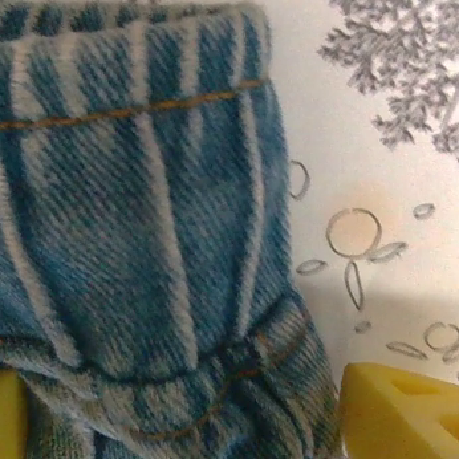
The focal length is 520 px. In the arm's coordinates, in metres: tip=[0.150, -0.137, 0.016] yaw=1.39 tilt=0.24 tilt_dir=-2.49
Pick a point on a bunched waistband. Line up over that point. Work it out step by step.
Bunched waistband: at (84, 183)
Where the gripper would land: (185, 393)
Gap right in the image ≈ -0.012 m
Gap up in the image ≈ 0.043 m
Image right, in the arm's axes = (cos(yaw), sin(yaw)) = (cos(1.39), sin(1.39)) = (0.180, 0.984)
Image up, in the arm's axes = (-sin(yaw), cos(yaw)) = (-0.984, 0.180)
Move = gap right × image right + gap up × image up = -0.012 × (0.180, 0.984) + 0.043 × (-0.984, 0.180) = (-0.044, -0.004) m
Goal = tip + move = (0.150, -0.137) + (-0.044, -0.004) = (0.106, -0.141) m
Length of the move = √((-0.044)² + (-0.004)²) = 0.044 m
Lined up before moving (within 0.02 m)? 0.044 ≥ 0.02, so no
